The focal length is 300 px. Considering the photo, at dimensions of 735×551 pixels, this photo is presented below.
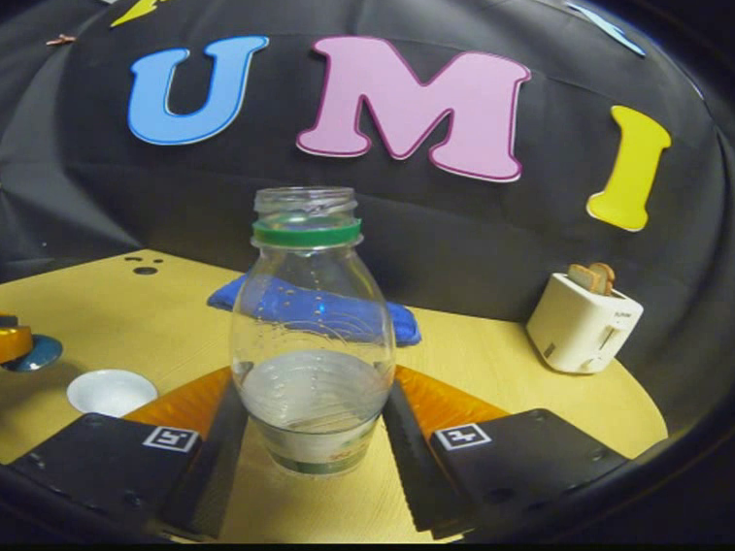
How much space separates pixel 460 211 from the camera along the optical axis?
18.84 inches

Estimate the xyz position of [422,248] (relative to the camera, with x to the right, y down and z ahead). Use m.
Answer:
(0.100, -0.053, 0.520)

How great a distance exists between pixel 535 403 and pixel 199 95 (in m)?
0.812

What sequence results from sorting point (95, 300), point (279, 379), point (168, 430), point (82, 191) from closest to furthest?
point (168, 430) < point (279, 379) < point (95, 300) < point (82, 191)

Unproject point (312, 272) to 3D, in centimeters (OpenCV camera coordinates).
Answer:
(-1.8, -0.1, 9.4)

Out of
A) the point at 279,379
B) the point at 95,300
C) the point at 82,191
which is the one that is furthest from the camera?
the point at 82,191

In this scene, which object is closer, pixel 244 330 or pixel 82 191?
pixel 244 330

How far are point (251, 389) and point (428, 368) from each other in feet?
1.108

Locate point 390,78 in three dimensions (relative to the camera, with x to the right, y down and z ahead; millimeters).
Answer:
(60, -358, 365)

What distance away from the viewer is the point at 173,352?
0.286 meters

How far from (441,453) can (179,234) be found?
65.2 cm

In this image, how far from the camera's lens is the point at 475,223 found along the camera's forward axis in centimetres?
48.7

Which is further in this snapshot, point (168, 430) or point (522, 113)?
point (522, 113)

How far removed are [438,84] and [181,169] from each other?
1.683 ft

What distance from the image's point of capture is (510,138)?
1.304ft

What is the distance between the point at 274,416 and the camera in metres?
0.098

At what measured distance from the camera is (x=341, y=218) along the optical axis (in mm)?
94

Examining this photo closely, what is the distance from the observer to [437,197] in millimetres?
469

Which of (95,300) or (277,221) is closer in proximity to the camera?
(277,221)

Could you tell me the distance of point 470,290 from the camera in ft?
1.826

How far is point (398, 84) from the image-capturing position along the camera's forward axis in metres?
0.371

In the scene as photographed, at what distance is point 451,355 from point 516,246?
0.257 metres

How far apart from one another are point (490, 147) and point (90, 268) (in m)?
0.808
